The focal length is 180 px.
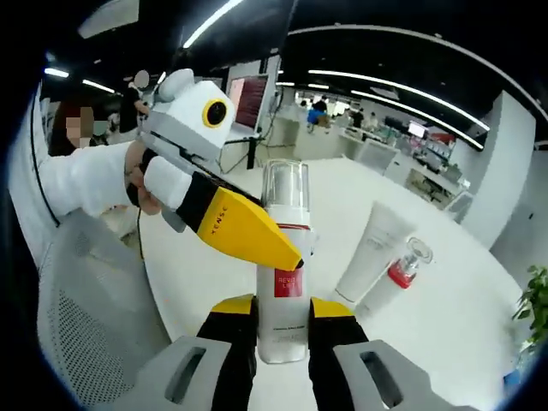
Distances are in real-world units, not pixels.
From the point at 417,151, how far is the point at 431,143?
0.588m

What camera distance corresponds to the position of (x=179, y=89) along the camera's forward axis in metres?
0.108

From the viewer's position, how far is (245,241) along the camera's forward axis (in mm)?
78

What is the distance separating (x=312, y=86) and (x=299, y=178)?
601.9 cm

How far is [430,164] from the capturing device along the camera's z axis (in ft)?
7.115

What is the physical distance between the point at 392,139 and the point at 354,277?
5.658 m

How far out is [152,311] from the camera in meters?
0.198

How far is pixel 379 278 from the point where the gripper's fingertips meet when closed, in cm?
14.2

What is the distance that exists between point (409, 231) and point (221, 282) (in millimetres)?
286

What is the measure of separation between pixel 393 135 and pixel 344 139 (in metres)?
3.334

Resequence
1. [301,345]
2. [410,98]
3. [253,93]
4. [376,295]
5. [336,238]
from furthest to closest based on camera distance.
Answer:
[410,98]
[253,93]
[336,238]
[376,295]
[301,345]

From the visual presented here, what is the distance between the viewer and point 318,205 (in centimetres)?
54.3

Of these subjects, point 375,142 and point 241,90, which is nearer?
point 241,90

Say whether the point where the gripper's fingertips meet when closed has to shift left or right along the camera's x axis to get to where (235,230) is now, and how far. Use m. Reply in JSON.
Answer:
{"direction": "left", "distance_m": 0.033}

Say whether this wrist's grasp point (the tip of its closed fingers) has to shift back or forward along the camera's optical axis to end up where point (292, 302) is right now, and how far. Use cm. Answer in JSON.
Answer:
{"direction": "back", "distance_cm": 3.9}

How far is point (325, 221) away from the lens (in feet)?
1.562

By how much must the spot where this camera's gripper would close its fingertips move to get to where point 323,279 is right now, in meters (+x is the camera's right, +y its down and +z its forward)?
(0.060, 0.068, 0.190)

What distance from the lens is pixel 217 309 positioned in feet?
0.265

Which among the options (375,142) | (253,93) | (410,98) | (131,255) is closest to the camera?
(131,255)

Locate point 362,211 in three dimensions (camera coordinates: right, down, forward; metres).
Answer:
(0.258, -0.009, 0.562)

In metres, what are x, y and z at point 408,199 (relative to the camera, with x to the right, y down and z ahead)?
(0.634, -0.075, 0.768)

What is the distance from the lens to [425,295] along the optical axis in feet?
0.964

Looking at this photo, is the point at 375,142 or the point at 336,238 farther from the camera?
the point at 375,142

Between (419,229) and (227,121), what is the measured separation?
27.31 inches

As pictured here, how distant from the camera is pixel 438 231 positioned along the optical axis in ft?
1.832

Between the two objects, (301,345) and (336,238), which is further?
(336,238)

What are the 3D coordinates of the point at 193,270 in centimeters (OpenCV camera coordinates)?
(-16.3, 10.0, 28.1)
